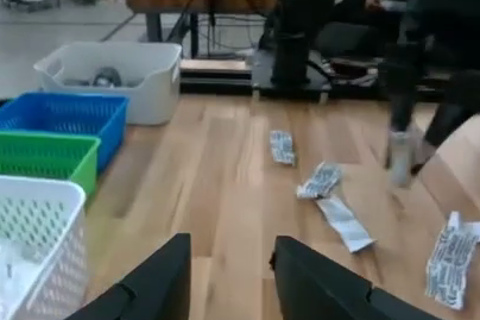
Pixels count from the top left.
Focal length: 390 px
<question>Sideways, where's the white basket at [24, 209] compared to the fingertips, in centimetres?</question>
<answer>15.1 centimetres to the left</answer>
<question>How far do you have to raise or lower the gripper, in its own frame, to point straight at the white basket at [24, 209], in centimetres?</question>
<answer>6.3 centimetres down</answer>
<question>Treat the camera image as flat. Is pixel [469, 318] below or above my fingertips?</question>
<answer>below</answer>
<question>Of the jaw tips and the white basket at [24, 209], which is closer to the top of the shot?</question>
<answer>the white basket at [24, 209]</answer>
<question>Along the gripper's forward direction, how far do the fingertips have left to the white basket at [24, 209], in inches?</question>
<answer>7.3 inches</answer>
